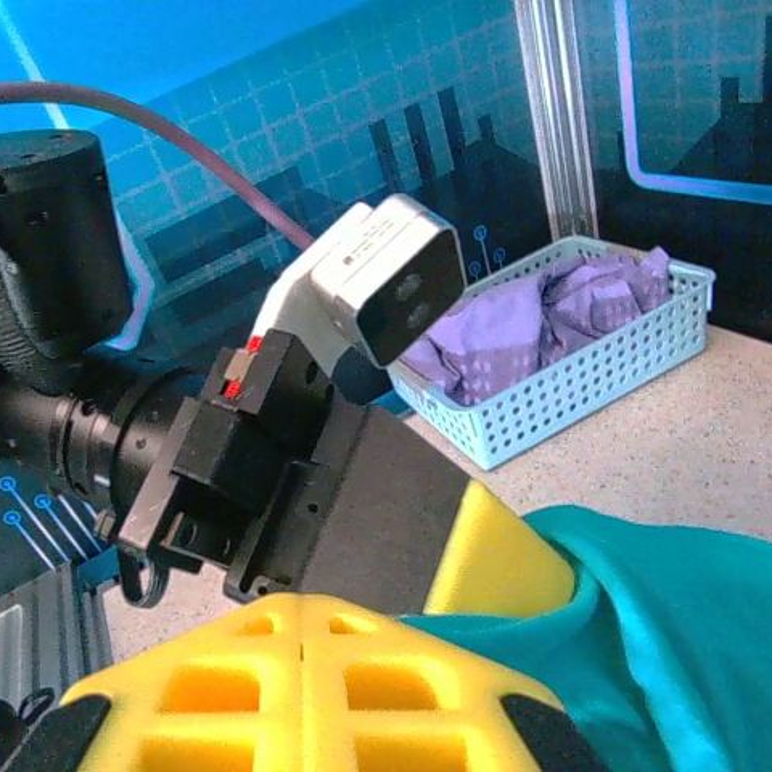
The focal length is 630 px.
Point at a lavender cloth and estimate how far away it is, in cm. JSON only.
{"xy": [504, 333], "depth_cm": 63.3}
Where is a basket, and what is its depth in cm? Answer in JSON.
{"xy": [492, 430], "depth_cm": 58.2}
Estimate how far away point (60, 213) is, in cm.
17.7
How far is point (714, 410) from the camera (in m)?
0.571
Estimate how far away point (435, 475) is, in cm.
15.7
